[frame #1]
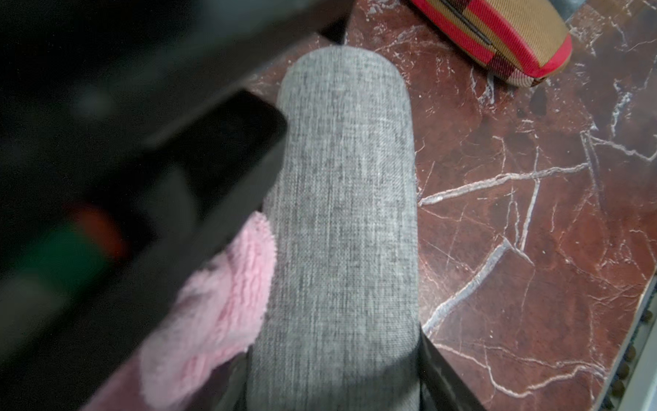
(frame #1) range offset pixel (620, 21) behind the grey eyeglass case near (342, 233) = 148 mm
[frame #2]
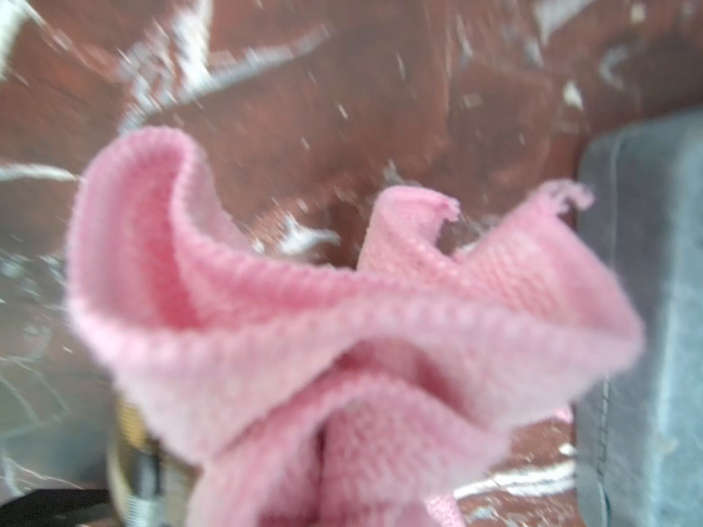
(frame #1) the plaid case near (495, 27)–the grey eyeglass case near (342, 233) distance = 163 mm
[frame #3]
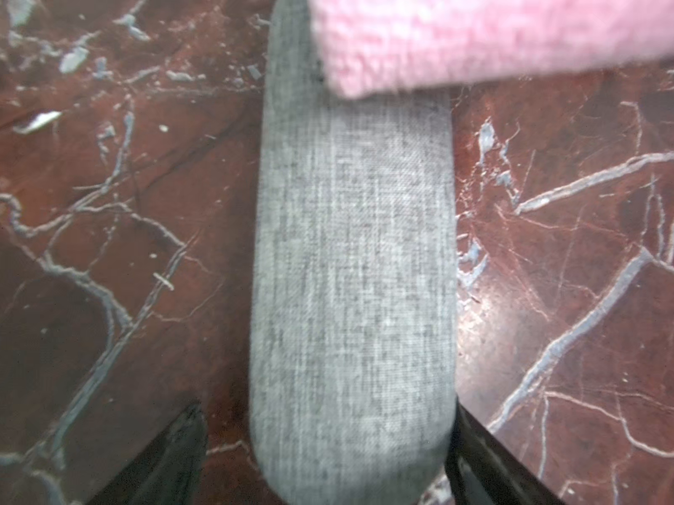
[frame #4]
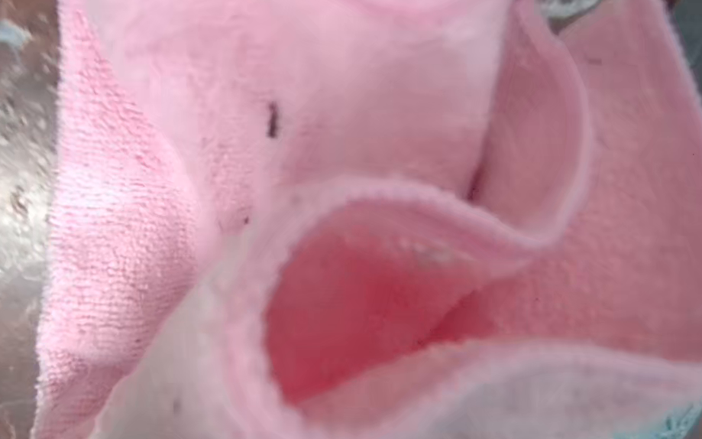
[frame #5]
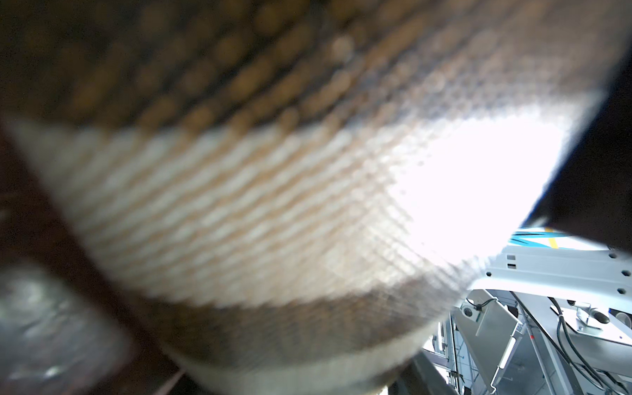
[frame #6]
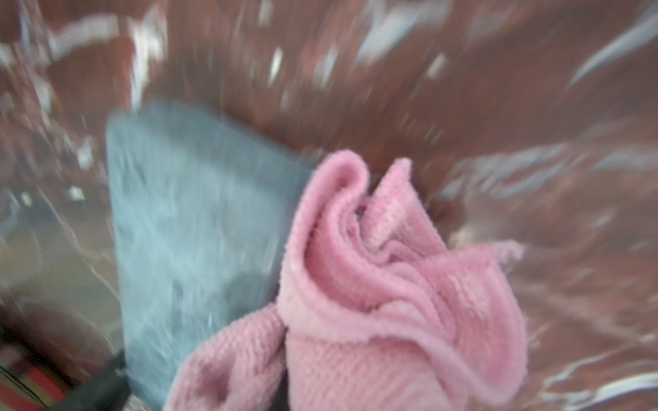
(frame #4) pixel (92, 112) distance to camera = 124 mm
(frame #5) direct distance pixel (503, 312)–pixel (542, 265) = 502 mm
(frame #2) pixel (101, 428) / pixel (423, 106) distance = 244 mm
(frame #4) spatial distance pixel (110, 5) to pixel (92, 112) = 25 mm
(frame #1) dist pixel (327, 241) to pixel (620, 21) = 370 mm
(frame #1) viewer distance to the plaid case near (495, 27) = 151 mm
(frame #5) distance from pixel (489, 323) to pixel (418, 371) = 879 mm
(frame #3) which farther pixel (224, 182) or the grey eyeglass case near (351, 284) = pixel (224, 182)
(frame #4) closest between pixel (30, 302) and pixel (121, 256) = pixel (121, 256)
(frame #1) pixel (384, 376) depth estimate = 80 mm
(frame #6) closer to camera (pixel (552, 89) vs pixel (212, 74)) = pixel (552, 89)
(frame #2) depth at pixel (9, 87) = 109 mm
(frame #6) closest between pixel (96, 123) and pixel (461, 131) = pixel (461, 131)
